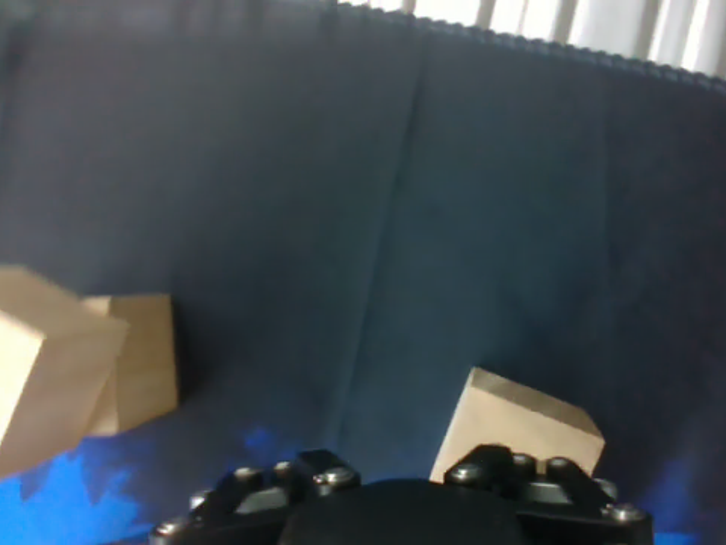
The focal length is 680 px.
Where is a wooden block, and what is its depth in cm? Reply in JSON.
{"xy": [21, 348], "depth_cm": 24.5}
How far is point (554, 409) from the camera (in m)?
0.300
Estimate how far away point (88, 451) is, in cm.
36.2
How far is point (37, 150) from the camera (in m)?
0.368
